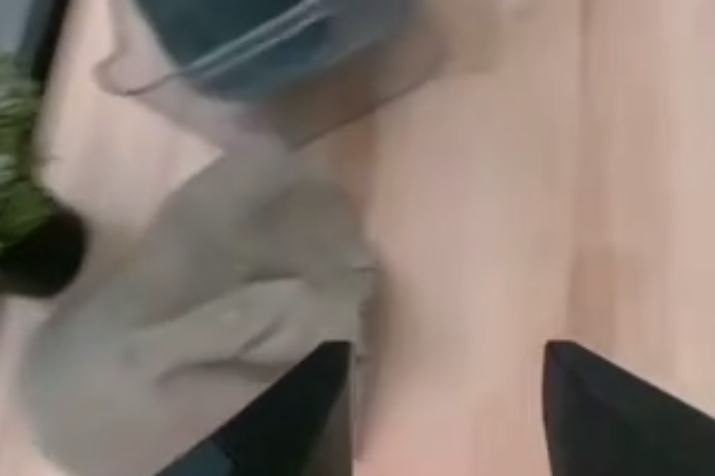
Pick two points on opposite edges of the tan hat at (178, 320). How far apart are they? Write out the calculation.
Actual size ≈ 21.5 cm
Endpoints: (28, 407), (358, 218)
Size in pixels = √((358 − 28)² + (407 − 218)²) = 380 px
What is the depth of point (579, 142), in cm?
39.0
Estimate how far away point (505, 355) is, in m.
0.369
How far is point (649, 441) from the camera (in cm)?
7.3
